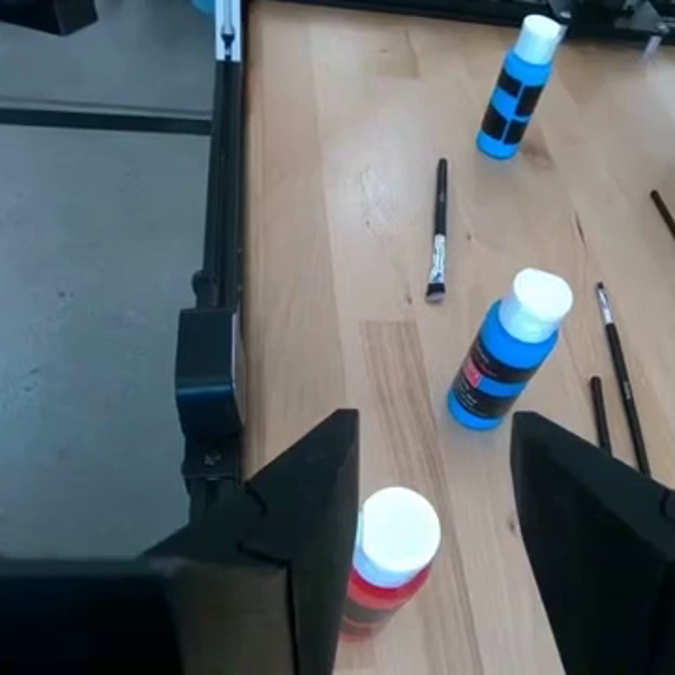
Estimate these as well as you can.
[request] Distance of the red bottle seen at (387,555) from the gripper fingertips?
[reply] Around 90mm.
